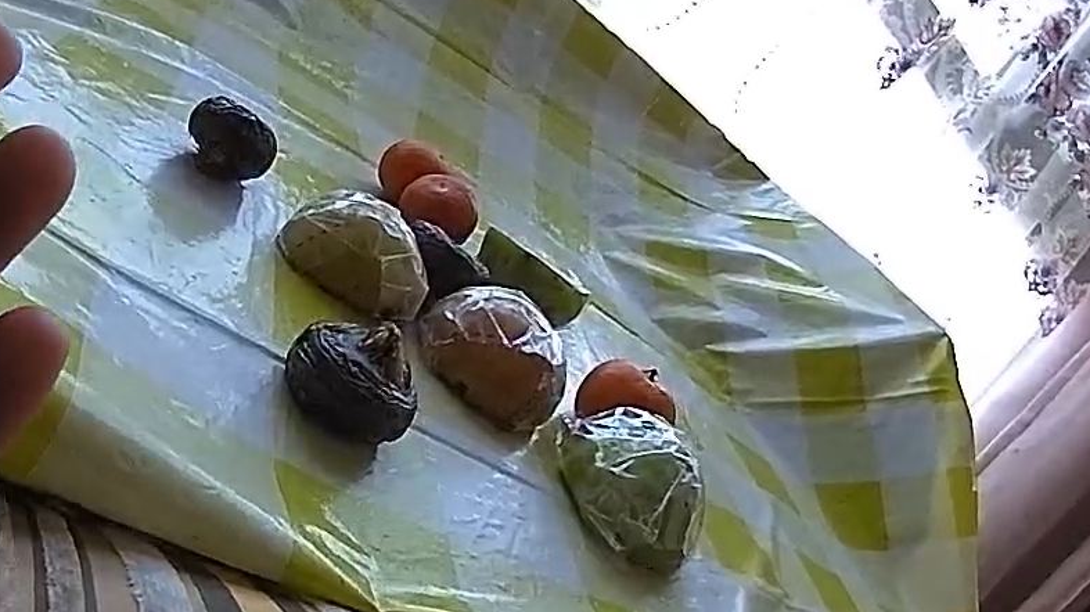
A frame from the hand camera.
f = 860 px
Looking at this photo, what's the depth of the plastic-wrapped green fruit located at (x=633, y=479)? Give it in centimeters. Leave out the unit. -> 29.6
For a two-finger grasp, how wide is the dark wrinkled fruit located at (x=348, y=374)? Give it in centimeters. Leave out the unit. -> 3.5
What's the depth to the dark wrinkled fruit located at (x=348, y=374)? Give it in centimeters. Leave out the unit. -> 23.1
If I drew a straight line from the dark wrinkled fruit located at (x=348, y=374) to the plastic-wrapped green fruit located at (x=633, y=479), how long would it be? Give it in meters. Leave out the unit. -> 0.121
